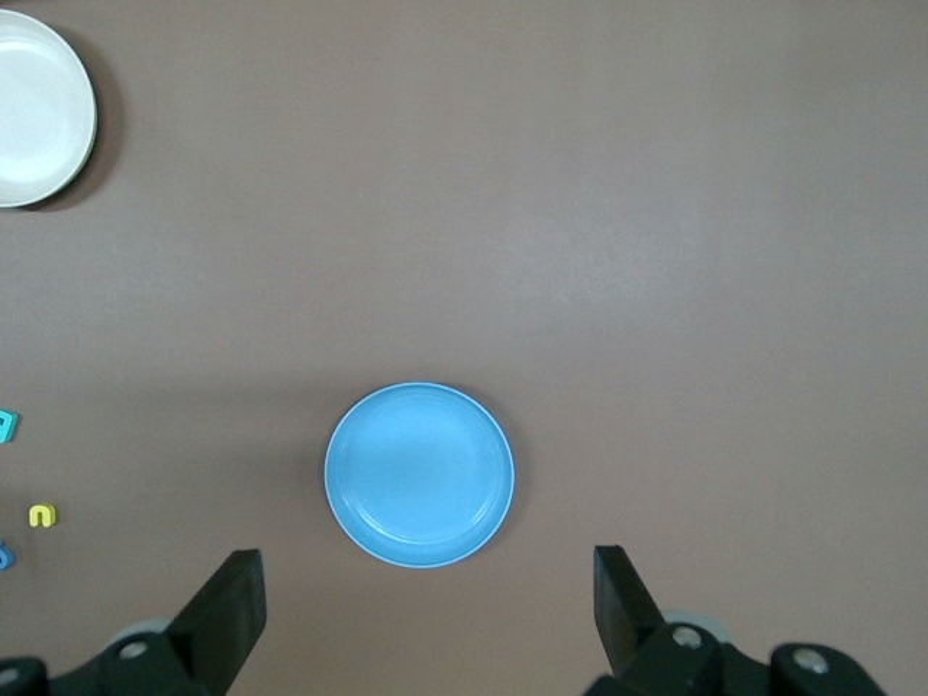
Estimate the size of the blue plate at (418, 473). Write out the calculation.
Physical size ~ 19.8 cm
Opposite edges: (324, 475), (514, 475)
Size in the image = 514 - 324 = 190 px
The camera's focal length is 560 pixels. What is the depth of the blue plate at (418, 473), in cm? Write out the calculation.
Depth = focal length * physical size / size in the image = 560 * 19.8 / 190 = 58.4 cm
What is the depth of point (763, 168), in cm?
57.1
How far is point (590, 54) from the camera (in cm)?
57.1
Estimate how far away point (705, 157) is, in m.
0.57
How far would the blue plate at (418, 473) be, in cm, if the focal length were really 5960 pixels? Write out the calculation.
Depth = focal length * physical size / size in the image = 5960 * 19.8 / 190 = 621.1 cm
